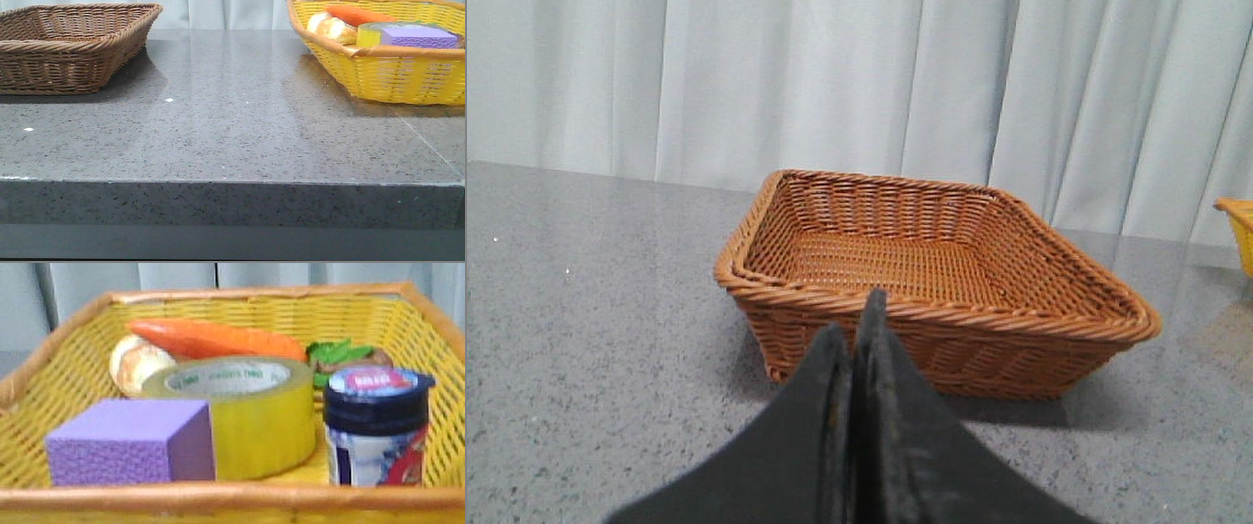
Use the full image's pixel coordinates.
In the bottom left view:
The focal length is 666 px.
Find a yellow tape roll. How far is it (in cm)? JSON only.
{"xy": [237, 412], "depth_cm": 38.1}
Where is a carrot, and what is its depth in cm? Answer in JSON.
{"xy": [218, 338], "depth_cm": 51.3}
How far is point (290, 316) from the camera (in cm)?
59.7
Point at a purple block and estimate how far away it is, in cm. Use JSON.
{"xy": [129, 444], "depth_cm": 29.3}
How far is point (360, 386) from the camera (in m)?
0.29
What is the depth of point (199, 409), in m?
0.33
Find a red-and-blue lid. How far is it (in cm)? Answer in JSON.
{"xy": [378, 423], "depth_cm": 28.2}
